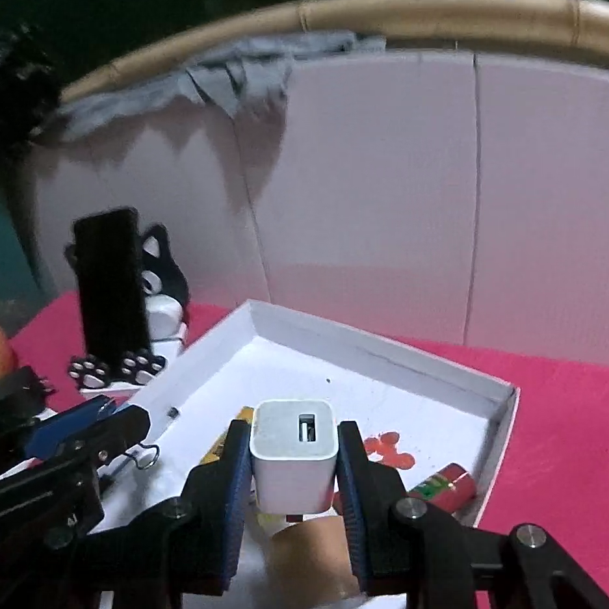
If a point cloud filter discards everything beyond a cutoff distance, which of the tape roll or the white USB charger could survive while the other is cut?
The white USB charger.

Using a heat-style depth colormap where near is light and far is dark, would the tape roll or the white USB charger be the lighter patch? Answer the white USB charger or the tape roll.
The white USB charger.

